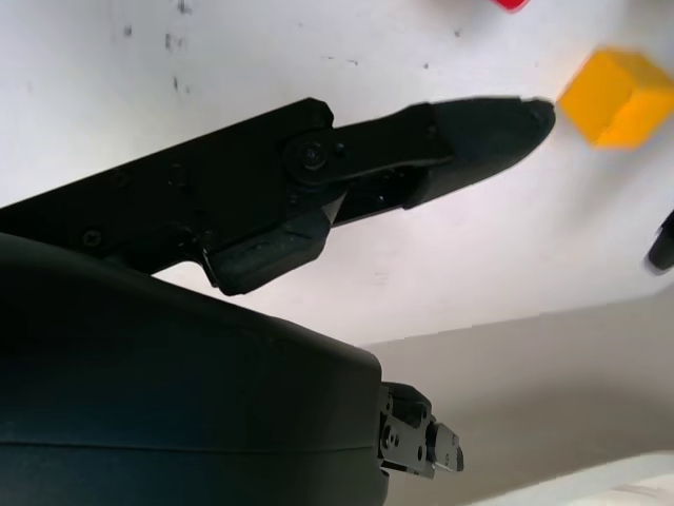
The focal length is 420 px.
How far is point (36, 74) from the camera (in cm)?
21.3
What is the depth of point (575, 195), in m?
0.45
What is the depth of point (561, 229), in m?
0.51
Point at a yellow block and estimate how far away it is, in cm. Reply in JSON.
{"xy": [616, 94], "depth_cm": 26.6}
